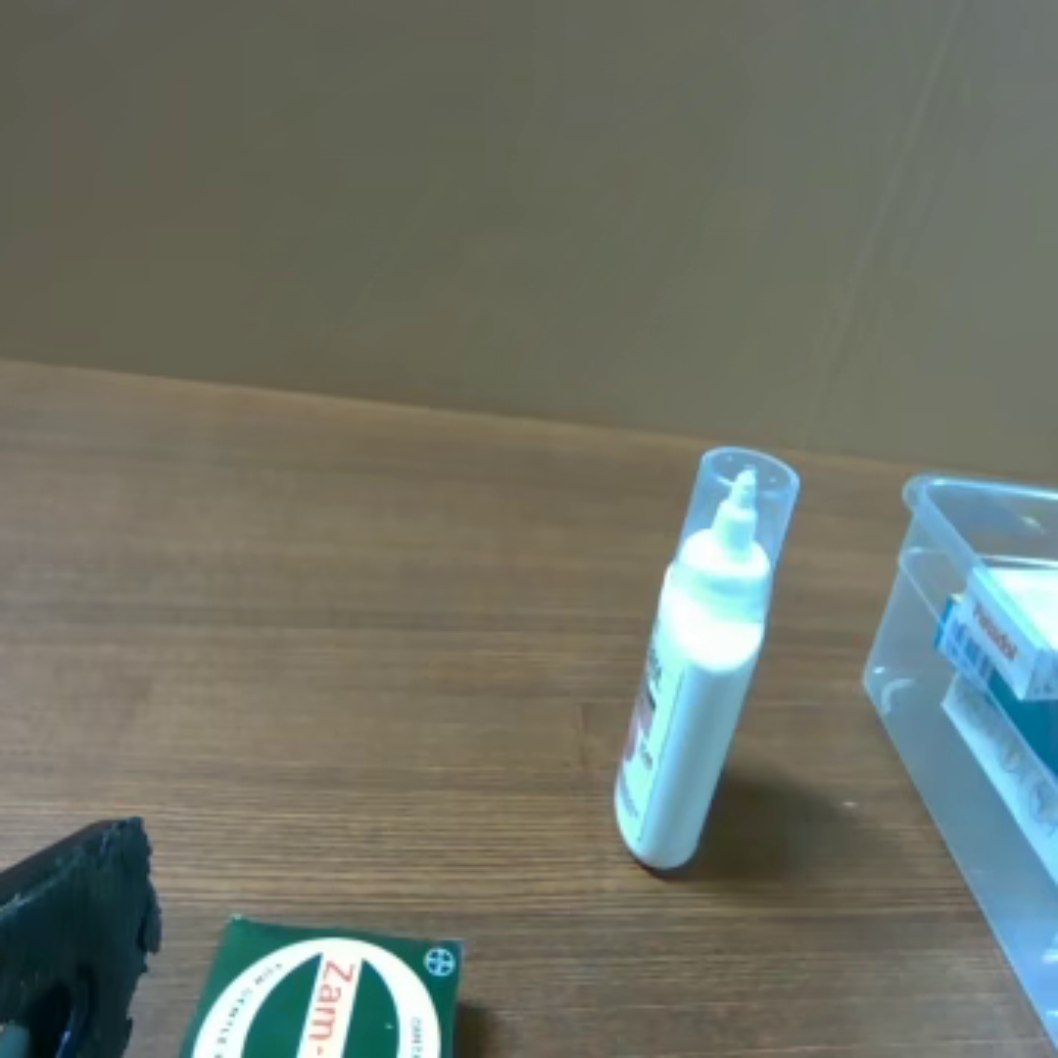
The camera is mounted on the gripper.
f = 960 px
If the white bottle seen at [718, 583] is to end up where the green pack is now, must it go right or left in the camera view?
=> Left
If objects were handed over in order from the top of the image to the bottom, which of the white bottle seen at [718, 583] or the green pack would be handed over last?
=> The green pack
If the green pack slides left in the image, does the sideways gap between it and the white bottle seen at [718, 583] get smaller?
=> No
